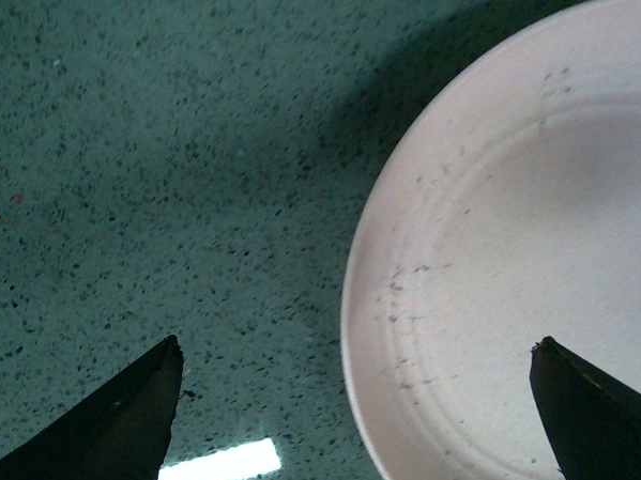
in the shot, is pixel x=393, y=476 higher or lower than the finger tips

lower

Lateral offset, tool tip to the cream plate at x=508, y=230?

right: 2.7 in

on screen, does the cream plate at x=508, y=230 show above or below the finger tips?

above

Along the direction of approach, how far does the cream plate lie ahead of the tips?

3.1 in

